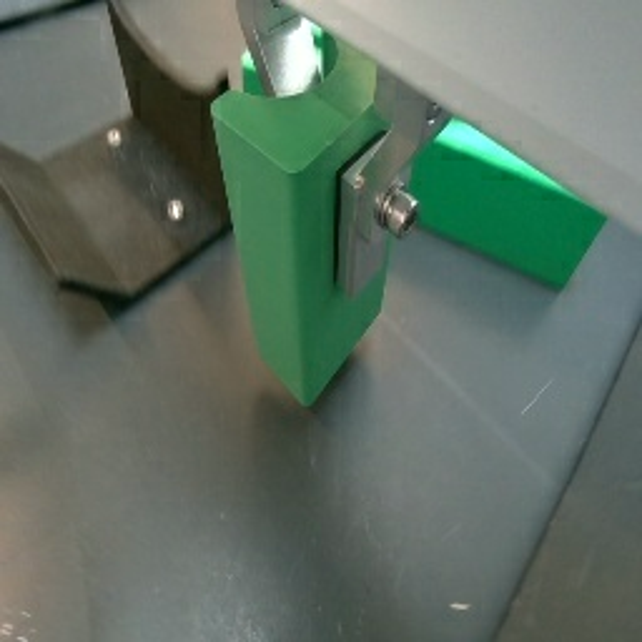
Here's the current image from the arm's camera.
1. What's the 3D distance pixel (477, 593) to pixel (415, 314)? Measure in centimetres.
approximately 11.1 centimetres
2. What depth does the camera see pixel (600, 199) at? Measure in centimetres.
approximately 6.1 centimetres
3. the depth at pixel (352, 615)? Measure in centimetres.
approximately 15.5 centimetres
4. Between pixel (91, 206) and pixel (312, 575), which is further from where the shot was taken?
pixel (91, 206)
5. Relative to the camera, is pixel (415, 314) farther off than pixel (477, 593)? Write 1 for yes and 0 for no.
1
